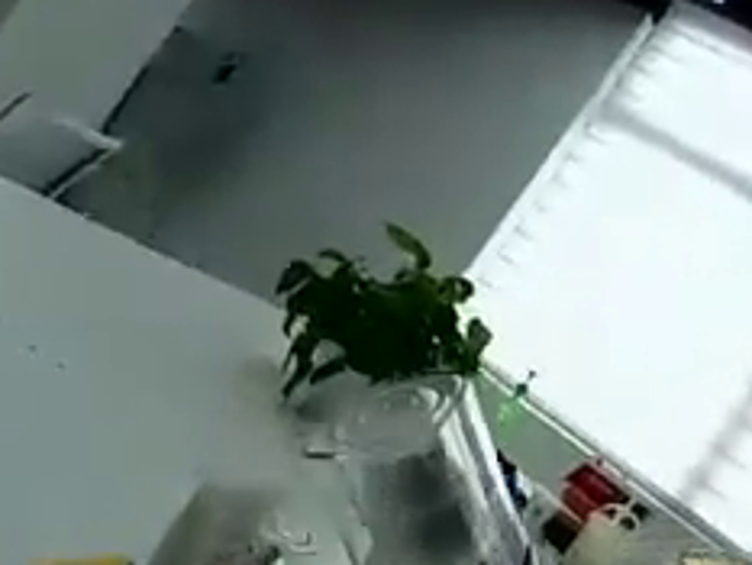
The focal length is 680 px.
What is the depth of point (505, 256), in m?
2.763
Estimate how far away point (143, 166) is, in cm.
355.4
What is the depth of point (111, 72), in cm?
284.2
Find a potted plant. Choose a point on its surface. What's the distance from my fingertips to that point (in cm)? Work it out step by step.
Where the fingertips would meet: pixel (394, 528), depth ≈ 12.4 cm
Potted plant: pixel (379, 318), depth ≈ 104.1 cm
Ahead = object depth − fingertip depth = 104.1 − 12.4 = 91.7 cm
Right of the fingertips ≈ -4.2 cm
Down from the fingertips ≈ 3.0 cm
Straight-line distance = √(ahead² + right² + down²) = √(91.7² + (-4.2)² + 3.0²) = 91.8 cm
